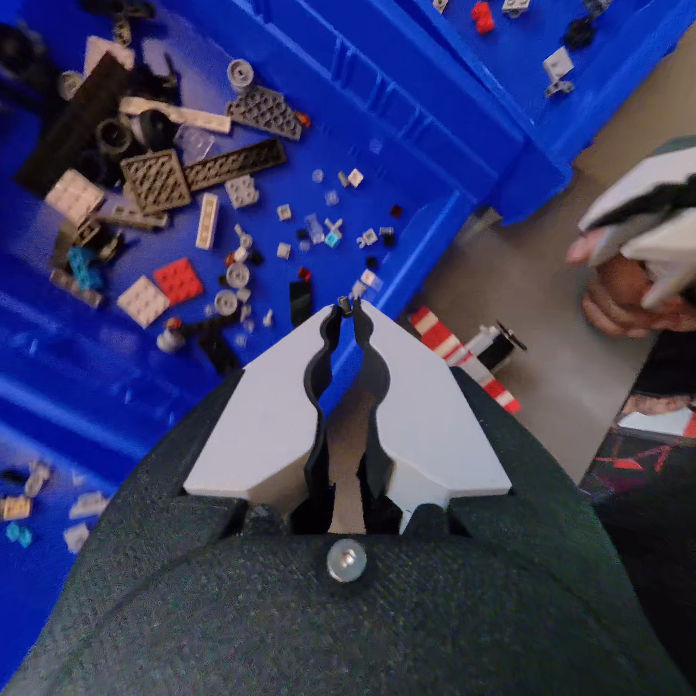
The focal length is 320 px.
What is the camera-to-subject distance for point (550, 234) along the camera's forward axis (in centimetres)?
25.5

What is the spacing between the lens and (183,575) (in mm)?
49

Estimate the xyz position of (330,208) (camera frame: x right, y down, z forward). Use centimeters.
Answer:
(-1.3, -9.9, 22.6)

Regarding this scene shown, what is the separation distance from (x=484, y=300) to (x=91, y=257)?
277 mm

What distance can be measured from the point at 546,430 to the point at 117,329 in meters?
0.342

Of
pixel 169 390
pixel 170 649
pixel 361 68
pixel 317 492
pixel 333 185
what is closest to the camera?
pixel 170 649

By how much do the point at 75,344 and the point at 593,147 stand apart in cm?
37.4

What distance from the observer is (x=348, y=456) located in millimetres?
267

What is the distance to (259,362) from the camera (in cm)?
9.9

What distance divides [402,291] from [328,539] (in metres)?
0.161

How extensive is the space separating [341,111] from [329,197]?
0.164ft

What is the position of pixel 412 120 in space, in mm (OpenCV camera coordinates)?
(32, -115, 161)

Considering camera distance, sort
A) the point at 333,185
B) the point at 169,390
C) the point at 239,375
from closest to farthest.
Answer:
1. the point at 239,375
2. the point at 169,390
3. the point at 333,185

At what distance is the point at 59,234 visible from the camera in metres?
0.200

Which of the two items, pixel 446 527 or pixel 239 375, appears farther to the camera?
pixel 239 375

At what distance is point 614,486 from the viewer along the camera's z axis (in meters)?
0.271

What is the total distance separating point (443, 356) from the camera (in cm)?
24.1

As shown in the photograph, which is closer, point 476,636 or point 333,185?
point 476,636

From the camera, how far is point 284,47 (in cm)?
16.5

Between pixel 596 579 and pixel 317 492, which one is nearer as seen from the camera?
pixel 596 579

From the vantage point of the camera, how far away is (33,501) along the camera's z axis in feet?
0.778

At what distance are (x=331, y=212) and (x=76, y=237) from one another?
162mm

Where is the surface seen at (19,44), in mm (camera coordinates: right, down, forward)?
(-184, -170, 176)
